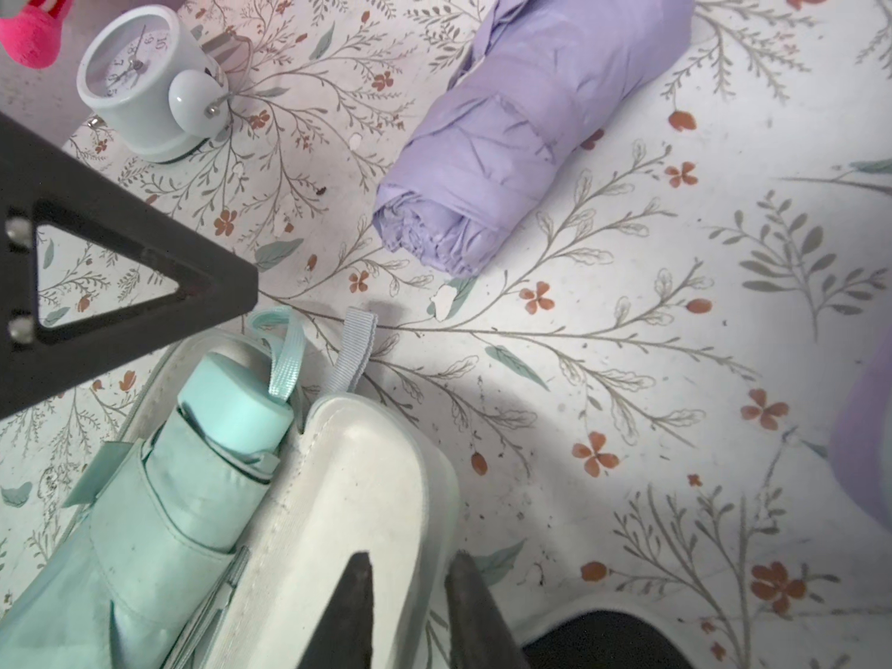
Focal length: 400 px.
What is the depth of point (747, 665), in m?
0.117
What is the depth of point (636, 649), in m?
0.102
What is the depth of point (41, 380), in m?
0.100
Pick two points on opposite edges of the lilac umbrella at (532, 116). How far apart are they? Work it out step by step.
Real span ≈ 6.4 cm
Edge pixels: (466, 55), (571, 152)
Apparent span = √((571 - 466)² + (152 - 55)²) = 143 px
